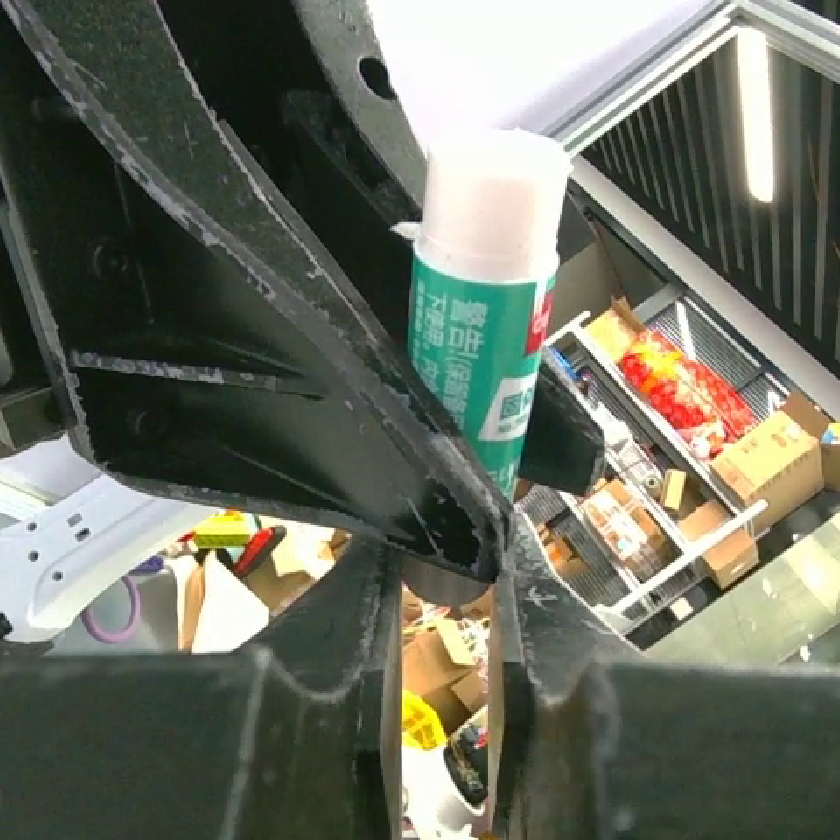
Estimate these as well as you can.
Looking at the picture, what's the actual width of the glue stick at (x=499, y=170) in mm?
approx. 18 millimetres

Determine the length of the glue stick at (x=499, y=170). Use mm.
approx. 39 millimetres

